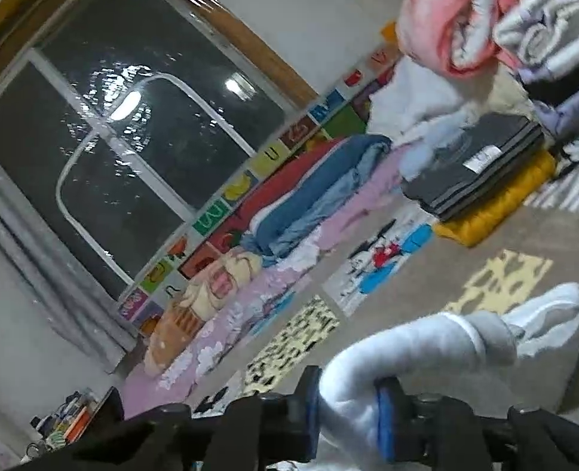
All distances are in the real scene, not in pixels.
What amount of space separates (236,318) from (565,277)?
44.44 inches

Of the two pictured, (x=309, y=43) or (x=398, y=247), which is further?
(x=309, y=43)

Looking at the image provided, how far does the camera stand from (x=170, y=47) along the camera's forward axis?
6.122 ft

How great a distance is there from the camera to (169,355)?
149.8 cm

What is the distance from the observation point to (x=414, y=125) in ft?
4.594

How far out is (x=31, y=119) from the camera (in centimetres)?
183.2

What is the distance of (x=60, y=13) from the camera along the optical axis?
1.813 m

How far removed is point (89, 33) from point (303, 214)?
4.684 ft

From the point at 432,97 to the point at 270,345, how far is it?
91.4 cm

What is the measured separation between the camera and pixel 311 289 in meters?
1.175

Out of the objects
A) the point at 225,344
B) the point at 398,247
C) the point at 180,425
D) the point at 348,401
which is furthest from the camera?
the point at 225,344

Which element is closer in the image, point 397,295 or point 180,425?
point 180,425

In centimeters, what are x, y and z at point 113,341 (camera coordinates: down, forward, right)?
(43.5, 177.5, -76.7)

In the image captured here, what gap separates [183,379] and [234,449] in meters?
1.452

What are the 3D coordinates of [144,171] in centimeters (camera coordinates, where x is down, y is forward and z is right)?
(-28.6, 187.4, -63.5)

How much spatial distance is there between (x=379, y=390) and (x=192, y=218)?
1.797m

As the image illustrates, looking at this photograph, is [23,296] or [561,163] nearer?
[561,163]

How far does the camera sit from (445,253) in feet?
2.125

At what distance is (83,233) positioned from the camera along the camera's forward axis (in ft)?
6.075

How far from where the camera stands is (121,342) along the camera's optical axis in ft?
5.867

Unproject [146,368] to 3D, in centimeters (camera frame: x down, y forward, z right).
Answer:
(48.4, 156.7, -54.7)

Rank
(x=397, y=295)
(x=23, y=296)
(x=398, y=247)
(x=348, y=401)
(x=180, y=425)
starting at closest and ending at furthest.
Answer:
(x=180, y=425)
(x=348, y=401)
(x=397, y=295)
(x=398, y=247)
(x=23, y=296)

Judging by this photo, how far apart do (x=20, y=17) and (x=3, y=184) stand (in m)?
0.850
